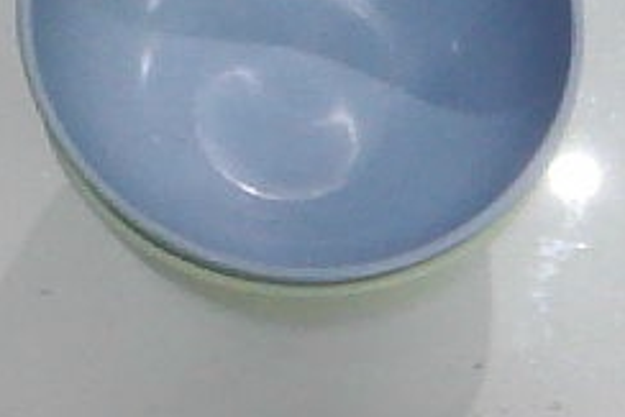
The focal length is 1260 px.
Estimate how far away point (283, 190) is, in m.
0.36
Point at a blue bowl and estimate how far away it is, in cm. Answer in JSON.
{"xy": [298, 24], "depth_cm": 36.9}
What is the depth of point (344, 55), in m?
0.37
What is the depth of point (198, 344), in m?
0.36
